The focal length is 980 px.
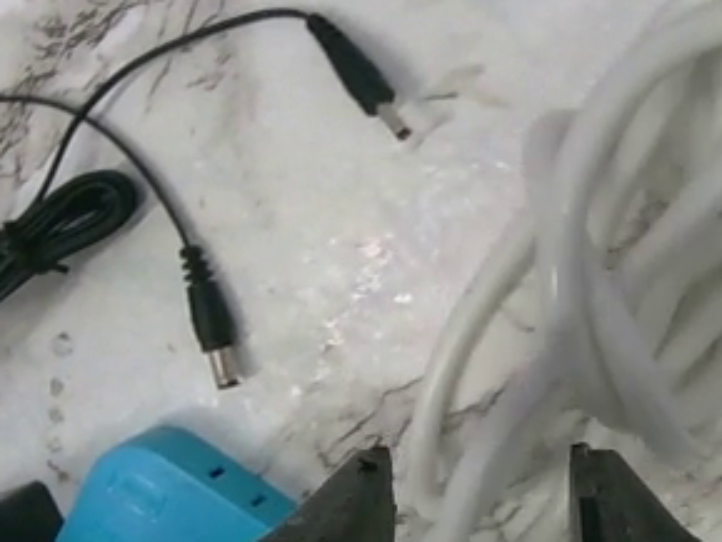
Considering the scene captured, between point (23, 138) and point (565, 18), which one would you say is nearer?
point (565, 18)

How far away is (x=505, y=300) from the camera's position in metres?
0.221

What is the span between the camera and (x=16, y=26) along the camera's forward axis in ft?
0.835

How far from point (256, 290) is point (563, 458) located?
8.4 cm

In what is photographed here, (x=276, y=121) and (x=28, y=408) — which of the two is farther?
(x=28, y=408)

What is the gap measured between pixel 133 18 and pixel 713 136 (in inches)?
5.75

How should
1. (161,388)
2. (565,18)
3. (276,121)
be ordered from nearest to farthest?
(565,18) < (276,121) < (161,388)

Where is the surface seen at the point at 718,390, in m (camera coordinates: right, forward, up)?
(0.077, 0.202, -0.026)

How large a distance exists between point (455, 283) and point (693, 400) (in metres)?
0.060

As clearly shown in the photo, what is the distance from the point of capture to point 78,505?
9.95 inches

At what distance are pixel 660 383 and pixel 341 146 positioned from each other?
0.095 metres

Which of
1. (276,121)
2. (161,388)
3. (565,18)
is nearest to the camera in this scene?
(565,18)

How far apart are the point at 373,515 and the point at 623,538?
1.51 inches

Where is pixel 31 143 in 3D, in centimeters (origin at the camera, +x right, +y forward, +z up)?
(-7.9, 25.9, 3.1)

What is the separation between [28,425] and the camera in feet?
0.901

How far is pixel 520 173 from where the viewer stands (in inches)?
8.50

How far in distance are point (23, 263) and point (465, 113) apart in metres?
0.107

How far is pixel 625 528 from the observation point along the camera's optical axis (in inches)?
4.03

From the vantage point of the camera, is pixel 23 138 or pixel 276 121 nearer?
pixel 276 121

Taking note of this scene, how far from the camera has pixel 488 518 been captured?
0.763 feet

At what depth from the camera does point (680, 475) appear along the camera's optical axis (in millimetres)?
214

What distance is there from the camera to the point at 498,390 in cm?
22.6

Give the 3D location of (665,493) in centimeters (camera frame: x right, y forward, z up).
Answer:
(7.0, 21.6, -5.1)
